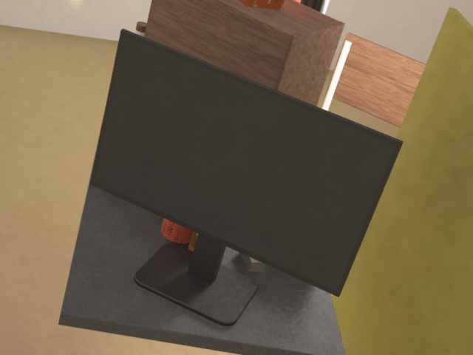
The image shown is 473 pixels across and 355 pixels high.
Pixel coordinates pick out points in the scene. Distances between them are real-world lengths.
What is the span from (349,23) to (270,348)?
4003mm

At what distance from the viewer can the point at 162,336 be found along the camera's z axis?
1441 millimetres

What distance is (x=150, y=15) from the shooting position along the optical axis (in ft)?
5.76

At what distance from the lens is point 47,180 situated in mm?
3255

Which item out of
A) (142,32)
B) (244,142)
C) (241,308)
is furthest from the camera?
(142,32)

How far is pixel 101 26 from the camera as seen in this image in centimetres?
470.0

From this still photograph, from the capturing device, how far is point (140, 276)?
1531mm

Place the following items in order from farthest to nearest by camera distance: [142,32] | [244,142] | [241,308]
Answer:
[142,32] → [241,308] → [244,142]

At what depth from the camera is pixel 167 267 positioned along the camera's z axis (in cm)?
158.1

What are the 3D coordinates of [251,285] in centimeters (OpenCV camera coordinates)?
(3.1, 21.9, 160.3)

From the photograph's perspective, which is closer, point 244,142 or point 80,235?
point 244,142

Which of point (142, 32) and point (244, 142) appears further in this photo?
point (142, 32)

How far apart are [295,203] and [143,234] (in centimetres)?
40.4

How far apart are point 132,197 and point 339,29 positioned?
0.59 meters

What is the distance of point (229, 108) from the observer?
139.5 centimetres

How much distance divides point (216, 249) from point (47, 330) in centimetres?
117.5

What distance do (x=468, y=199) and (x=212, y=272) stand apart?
1.995 ft

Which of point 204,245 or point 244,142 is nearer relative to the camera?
point 244,142

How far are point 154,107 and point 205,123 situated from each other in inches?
4.01

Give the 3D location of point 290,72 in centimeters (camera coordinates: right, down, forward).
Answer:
(11.1, -21.8, 162.9)

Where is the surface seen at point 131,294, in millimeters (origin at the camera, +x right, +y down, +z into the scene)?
(-199, 222, 1494)

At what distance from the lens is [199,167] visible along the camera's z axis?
4.803ft

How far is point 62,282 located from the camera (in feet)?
8.93
